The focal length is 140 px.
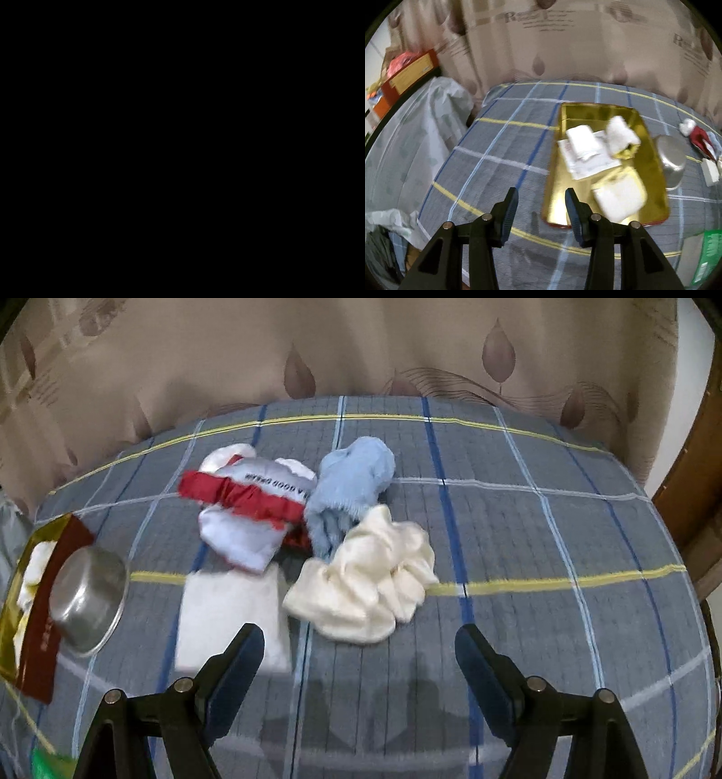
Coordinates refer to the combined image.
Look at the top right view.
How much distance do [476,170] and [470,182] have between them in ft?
0.088

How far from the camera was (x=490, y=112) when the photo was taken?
37.9 cm

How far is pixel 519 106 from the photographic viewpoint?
37.0cm

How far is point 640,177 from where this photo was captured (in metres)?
0.192

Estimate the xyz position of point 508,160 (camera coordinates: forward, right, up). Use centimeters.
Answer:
(25.9, -6.3, -1.3)

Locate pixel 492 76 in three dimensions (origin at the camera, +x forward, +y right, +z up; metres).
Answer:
(0.447, -0.189, 0.300)

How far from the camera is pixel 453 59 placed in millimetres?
339

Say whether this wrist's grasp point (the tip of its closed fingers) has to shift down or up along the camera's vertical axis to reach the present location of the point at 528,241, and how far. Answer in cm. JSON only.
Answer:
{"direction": "down", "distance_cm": 9.0}

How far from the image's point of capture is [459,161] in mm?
275

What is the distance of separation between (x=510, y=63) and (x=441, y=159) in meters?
0.558

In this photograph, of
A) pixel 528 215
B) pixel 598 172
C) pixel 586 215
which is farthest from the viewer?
pixel 598 172

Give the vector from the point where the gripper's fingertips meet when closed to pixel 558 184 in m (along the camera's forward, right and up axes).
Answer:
(0.083, 0.028, -0.013)

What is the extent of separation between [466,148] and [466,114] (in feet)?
1.873

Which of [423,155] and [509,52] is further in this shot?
[423,155]

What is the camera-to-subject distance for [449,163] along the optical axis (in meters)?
0.278

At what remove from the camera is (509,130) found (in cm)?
31.4

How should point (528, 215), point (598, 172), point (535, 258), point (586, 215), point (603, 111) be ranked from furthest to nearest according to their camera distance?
point (603, 111), point (598, 172), point (528, 215), point (535, 258), point (586, 215)

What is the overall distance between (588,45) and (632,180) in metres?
0.395

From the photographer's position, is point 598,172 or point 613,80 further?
point 613,80

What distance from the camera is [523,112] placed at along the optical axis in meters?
0.350

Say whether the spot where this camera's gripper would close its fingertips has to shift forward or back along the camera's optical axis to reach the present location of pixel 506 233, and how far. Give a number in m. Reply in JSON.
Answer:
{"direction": "back", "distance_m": 0.058}

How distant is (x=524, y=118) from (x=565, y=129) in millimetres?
112

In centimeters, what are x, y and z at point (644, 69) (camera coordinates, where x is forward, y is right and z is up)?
(28.3, 33.2, 27.4)

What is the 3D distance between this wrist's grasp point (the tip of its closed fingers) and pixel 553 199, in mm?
79

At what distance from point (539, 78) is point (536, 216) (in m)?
0.470

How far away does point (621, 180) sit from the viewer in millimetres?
166
